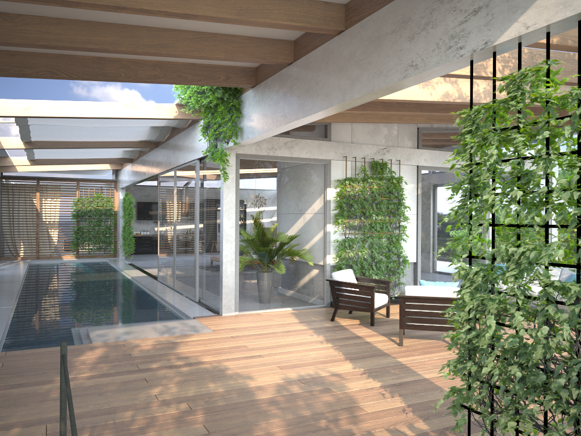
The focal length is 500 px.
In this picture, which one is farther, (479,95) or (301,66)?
(479,95)

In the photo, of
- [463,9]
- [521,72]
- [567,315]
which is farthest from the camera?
[463,9]

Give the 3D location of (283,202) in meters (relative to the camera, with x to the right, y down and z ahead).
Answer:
(-0.12, -0.27, 8.70)

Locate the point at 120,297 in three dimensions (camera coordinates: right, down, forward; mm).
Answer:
(-3565, 1661, 10557)

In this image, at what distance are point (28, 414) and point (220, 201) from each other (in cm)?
473

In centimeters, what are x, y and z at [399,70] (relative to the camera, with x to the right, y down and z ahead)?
(89, -121, 411)

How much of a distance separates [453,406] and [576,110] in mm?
2181

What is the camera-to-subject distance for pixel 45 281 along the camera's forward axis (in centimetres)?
1295

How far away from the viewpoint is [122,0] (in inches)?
157

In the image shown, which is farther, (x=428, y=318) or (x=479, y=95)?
(x=479, y=95)

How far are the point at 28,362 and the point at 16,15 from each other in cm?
355

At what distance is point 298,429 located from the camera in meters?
3.78

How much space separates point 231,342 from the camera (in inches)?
253

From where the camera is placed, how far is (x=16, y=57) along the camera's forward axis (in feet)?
18.7

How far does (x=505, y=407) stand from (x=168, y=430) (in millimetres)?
2386

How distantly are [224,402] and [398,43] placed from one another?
11.0ft

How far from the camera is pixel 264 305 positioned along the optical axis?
854 centimetres

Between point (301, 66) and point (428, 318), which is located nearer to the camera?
point (301, 66)

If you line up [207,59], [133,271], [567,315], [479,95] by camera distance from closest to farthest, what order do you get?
1. [567,315]
2. [207,59]
3. [479,95]
4. [133,271]

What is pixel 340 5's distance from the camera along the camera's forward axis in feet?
16.0

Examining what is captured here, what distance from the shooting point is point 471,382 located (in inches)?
137

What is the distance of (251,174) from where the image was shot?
8434 mm

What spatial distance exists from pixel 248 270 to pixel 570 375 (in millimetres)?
6102
